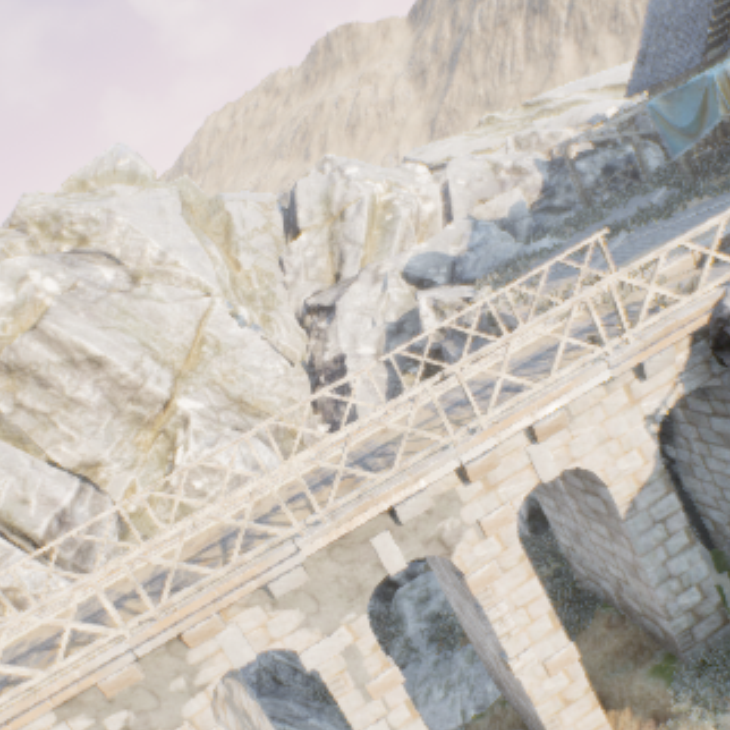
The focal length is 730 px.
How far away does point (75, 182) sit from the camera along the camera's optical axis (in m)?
34.2

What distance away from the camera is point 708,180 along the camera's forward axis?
2418 cm

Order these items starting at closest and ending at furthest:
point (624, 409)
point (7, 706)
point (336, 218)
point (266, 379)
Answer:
point (7, 706), point (624, 409), point (266, 379), point (336, 218)

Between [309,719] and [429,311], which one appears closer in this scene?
[309,719]

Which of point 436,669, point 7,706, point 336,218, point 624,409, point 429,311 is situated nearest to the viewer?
point 7,706

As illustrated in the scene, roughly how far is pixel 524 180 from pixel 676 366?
24.0m

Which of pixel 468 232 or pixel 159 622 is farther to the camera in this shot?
pixel 468 232

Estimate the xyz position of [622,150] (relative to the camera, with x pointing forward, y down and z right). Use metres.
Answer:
(33.67, -9.33, 11.37)

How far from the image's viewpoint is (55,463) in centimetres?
2462

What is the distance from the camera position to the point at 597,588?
53.2 ft

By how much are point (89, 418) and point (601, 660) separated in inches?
746

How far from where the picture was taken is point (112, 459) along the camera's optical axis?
83.4ft

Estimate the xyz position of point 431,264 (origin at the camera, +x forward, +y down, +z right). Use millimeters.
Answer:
(30256, -3964, 2667)

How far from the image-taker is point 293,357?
98.3 ft

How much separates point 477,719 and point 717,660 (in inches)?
222

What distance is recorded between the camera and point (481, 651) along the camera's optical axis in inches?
622

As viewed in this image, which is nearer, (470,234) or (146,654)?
(146,654)

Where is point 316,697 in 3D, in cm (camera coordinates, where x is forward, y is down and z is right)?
(2040, 980, -146)

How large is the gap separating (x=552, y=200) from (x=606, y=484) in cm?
2269

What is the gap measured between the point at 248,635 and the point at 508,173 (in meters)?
29.3

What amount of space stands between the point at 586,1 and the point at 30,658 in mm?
89119

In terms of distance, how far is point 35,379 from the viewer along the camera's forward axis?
2560 centimetres

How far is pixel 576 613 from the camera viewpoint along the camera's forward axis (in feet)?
53.9
